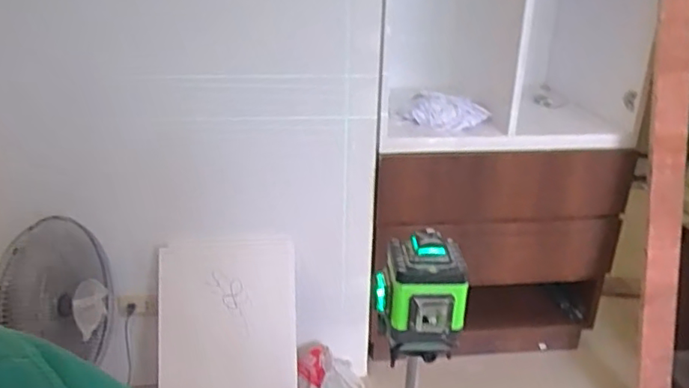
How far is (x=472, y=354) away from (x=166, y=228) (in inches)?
42.86

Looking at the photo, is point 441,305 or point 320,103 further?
point 320,103

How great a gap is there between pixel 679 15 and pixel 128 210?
158.7 cm

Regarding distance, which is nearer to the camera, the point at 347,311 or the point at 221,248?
the point at 221,248

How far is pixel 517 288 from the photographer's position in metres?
1.813

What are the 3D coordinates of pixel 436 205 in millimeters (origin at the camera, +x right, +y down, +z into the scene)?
(263, 33, 1641)

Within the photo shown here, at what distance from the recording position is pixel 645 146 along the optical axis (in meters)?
1.582

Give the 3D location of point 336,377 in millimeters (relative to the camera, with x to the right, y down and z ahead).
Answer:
(-23, 530, 1663)

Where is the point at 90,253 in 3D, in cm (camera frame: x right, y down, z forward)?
(-64.5, 15.2, 146.9)

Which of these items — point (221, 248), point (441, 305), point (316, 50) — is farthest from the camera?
point (221, 248)

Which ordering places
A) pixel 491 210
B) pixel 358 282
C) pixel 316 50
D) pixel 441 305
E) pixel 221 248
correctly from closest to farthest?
pixel 441 305, pixel 316 50, pixel 221 248, pixel 491 210, pixel 358 282

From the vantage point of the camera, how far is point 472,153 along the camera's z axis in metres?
1.573

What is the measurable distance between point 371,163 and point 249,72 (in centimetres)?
40.9

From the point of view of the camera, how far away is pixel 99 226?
1758 millimetres

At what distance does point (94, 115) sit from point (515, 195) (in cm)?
116.3

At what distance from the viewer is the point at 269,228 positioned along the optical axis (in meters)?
1.743

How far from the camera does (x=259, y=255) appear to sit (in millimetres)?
1491

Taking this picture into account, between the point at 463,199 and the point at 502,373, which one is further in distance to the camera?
the point at 502,373

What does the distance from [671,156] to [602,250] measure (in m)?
0.364

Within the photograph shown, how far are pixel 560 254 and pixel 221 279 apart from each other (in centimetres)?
100.0

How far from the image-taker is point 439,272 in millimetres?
601

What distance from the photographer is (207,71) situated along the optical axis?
1.355 m

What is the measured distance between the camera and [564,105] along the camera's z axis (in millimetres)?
1903
